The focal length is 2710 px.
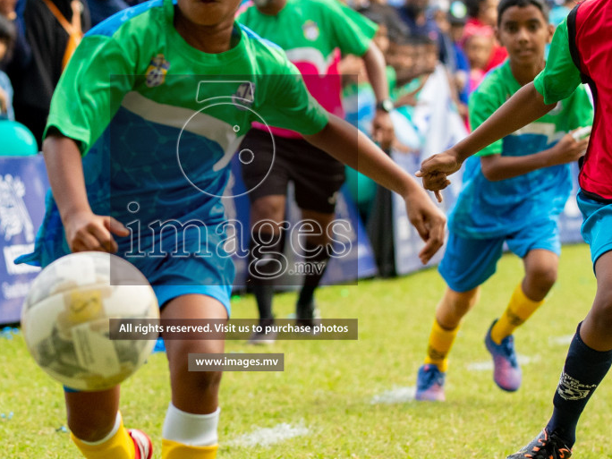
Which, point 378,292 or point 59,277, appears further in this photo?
point 378,292

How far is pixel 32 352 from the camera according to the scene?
7035 millimetres

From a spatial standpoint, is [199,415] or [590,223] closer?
[199,415]

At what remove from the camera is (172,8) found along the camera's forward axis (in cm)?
772

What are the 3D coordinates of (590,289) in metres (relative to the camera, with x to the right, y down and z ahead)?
(2.41, 0.51, 23.00)

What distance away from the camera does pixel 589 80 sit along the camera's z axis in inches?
368

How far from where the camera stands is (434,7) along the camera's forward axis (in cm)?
3214

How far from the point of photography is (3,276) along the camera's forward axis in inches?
693

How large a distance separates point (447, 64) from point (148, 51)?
22.3m

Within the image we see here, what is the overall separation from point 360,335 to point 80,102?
10585mm

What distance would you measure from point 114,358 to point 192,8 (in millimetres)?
1153

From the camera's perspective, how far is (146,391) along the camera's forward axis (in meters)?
13.7

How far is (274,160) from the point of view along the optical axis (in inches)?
707

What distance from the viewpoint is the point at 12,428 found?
38.5 ft

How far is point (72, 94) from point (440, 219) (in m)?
1.25

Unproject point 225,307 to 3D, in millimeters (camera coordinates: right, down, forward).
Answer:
(-225, 219, 7622)

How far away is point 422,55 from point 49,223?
18289mm

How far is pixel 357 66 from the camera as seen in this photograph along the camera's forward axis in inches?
790

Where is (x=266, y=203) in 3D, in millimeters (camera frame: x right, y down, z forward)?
(-260, -169, 17702)

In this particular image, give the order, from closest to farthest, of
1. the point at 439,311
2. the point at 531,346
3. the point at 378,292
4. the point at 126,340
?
the point at 126,340, the point at 439,311, the point at 531,346, the point at 378,292

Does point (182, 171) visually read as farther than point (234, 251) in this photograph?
No

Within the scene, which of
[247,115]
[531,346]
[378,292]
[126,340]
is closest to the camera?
[126,340]

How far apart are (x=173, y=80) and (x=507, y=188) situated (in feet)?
21.3
